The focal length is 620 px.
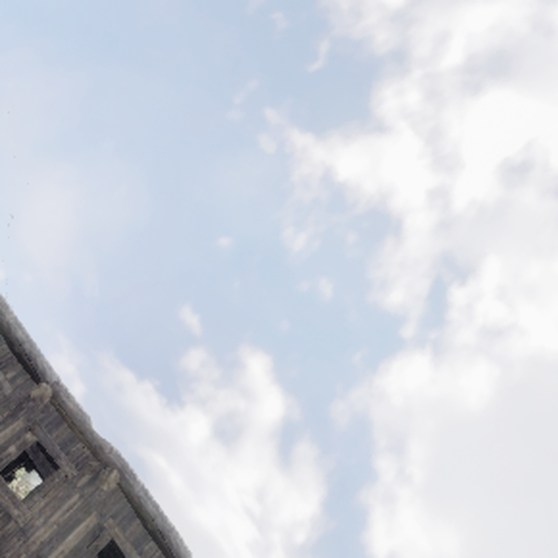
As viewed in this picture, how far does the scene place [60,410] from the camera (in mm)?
12642

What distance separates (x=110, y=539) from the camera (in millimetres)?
12361

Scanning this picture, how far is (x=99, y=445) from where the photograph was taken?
12783 millimetres

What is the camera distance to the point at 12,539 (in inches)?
452

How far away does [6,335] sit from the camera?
41.1 feet

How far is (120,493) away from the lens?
12782 millimetres

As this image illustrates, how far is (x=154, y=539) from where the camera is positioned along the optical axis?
12875 mm

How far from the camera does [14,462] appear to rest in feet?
61.2
